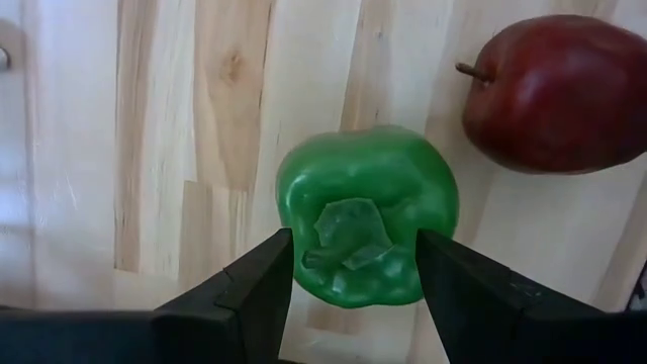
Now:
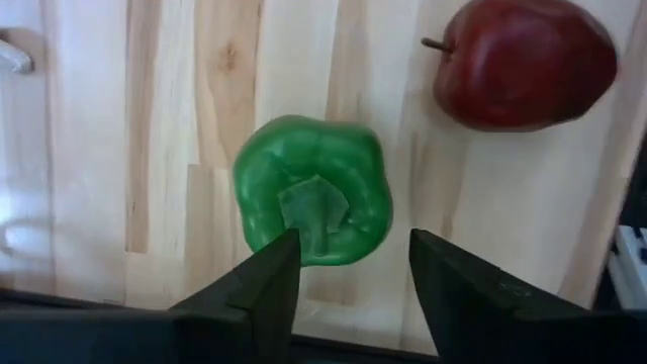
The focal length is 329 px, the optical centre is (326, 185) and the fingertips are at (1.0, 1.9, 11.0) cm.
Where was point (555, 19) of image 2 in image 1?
[620, 58]
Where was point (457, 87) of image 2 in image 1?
[495, 123]
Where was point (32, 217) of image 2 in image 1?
[10, 226]
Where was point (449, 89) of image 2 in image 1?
[485, 123]
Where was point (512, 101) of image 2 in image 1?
[560, 146]
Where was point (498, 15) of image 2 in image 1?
[553, 47]
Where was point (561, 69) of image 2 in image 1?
[621, 115]
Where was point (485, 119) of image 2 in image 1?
[525, 161]
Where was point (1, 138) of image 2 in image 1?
out of view
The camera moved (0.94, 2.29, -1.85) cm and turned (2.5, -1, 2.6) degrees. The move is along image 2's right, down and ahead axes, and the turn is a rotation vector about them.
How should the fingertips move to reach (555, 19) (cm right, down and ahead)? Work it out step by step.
Match in image 1: (620, 58)
Lens distortion: small
Corrected for the turn = (620, 58) rotated by (-2.5, 1, -2.6) degrees = (620, 59)
Shift in x = 620 - 555 = 65 px
Pixels from centre = 620 - 326 = 294 px
Depth = (focal length · move right - pixels from centre · move ahead) / shift = (329 · 0.94 - 294 · (-1.85)) / 65 = (309.26 - (-543.9)) / 65 = 853.16 / 65 = 13.1 cm
Right of the camera ≈ 9.3 cm
Down from the camera ≈ -6.7 cm
Offset = (right, down, depth) - fingertips = (9.3, -6.7, 13.1) - (1.0, 1.9, 11.0) = (8.3, -8.6, 2.1) cm
Between the fingers? no
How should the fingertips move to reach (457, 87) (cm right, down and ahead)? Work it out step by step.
Match in image 1: (495, 123)
Lens distortion: small
Corrected for the turn = (495, 123) rotated by (-2.5, 1, -2.6) degrees = (498, 130)
Shift in y = 130 - 87 = 43 px
Pixels from centre = 130 - 185 = -55 px
Depth = (focal length · move down - pixels from centre · move ahead) / shift = (329 · 2.29 - (-55) · (-1.85)) / 43 = (753.41 - 101.75) / 43 = 651.66 / 43 = 15.2 cm
Right of the camera = (x - centre x) · depth / focal length = (457 - 326) · 15.2 / 329 = 6.1 cm
Down from the camera = (y - centre y) · depth / focal length = (87 - 185) · 15.2 / 329 = -4.5 cm
Offset = (right, down, depth) - fingertips = (6.1, -4.5, 15.2) - (1.0, 1.9, 11.0) = (5.1, -6.4, 4.2) cm
Between the fingers? no
